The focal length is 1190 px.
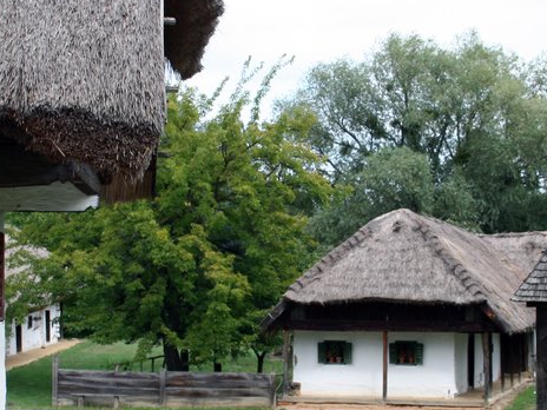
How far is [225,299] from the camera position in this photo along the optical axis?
29.8m

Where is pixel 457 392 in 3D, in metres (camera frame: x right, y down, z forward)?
(4.92, 5.01, 31.43)

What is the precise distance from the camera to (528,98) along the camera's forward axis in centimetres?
5052

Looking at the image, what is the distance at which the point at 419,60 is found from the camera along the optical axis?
51.6 meters

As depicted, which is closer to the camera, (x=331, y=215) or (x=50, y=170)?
(x=50, y=170)

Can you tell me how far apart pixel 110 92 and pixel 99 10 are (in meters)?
0.83

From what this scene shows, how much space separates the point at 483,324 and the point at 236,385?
6.65 metres

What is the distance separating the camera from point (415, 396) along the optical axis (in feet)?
102

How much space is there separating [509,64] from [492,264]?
19.1m

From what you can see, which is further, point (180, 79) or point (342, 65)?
point (342, 65)

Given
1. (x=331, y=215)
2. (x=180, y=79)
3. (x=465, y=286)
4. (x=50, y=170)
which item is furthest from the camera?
(x=331, y=215)

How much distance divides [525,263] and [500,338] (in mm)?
5179

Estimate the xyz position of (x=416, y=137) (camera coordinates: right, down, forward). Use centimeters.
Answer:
(621, -294, 5142)

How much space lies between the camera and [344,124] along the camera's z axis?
52.5 meters

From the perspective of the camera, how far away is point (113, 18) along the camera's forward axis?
8382 mm

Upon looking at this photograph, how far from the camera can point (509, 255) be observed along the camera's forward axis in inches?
1620

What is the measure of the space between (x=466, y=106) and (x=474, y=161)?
7.87 feet

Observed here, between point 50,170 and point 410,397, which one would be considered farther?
point 410,397

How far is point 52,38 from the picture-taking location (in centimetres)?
787

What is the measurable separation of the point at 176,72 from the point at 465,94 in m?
38.7

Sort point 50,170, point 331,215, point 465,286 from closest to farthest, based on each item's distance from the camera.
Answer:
point 50,170, point 465,286, point 331,215

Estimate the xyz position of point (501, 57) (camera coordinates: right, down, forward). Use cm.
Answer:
(1025, -665, 5324)

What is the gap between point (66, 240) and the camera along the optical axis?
3142 centimetres
